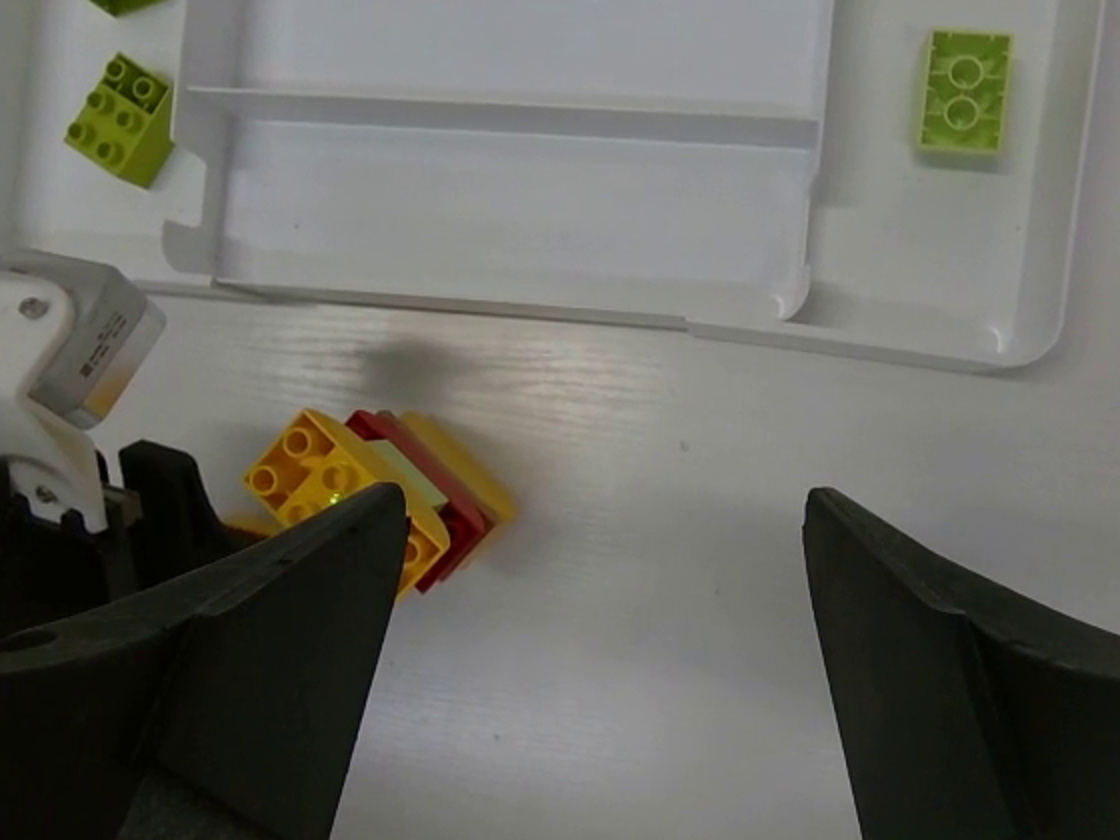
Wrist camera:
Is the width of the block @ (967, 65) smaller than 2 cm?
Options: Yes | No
No
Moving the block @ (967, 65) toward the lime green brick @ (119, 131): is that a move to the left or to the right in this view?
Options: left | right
left
